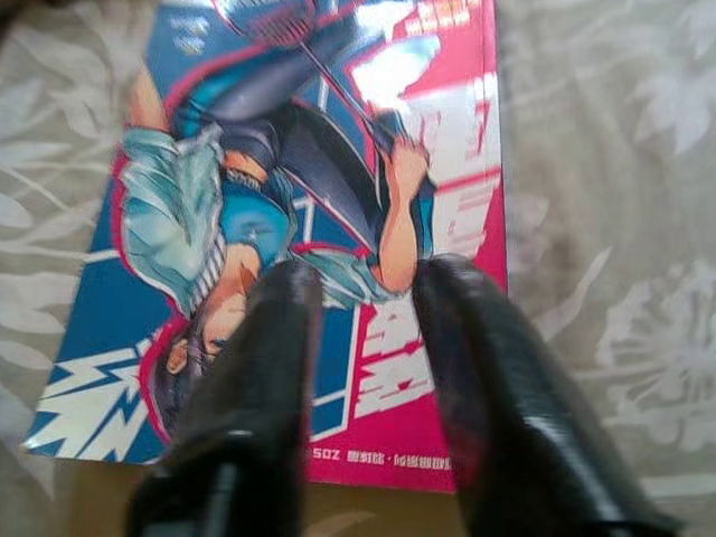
> Report the depth value at the spot at pixel (225, 24). (in inches) Number only.
7.6
> How far into the scene is the spot at pixel (380, 227), counting from the camera, in inches? Number only.
6.4
> depth of the spot at pixel (412, 157)
(in inches) Number only.
6.8
